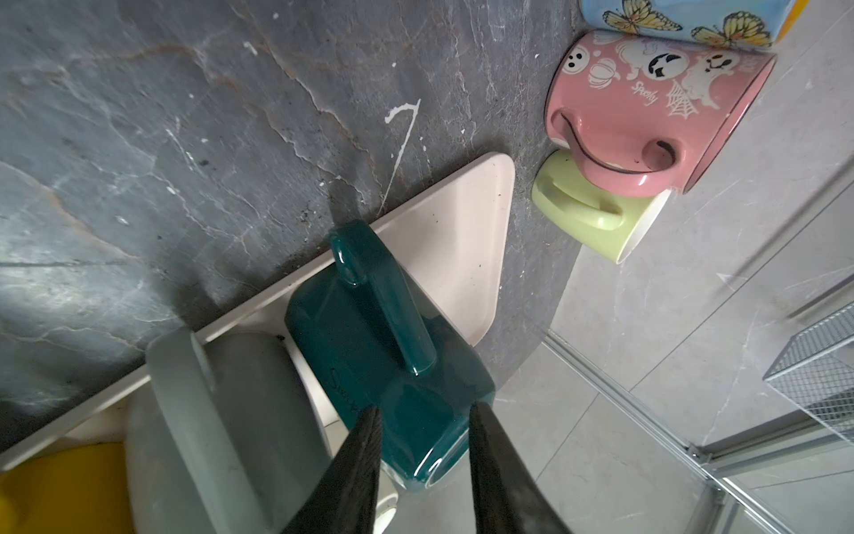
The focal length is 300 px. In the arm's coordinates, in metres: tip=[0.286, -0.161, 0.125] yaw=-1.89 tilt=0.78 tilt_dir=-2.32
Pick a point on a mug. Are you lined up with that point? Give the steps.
Mug: at (369, 333)
Spot straight below the gripper: (277, 238)
Offset right in the picture ≈ 0.013 m
Offset up in the picture ≈ -0.028 m
Picture right, in the arm's axes = (cos(yaw), sin(yaw)) = (cos(-1.89), sin(-1.89)) = (-0.314, -0.949)
Picture up, in the arm's axes = (-sin(yaw), cos(yaw)) = (0.949, -0.314)
Move = offset right · picture right + offset up · picture up = 0.013 · (-0.314, -0.949) + (-0.028) · (0.949, -0.314) = (-0.031, -0.004) m
Target = tip + move = (0.286, -0.161) + (-0.031, -0.004) = (0.255, -0.165) m
Distance to move = √((-0.031)² + (-0.004)²) = 0.031 m
Lined up (within 0.02 m)? 0.031 ≥ 0.02, so no
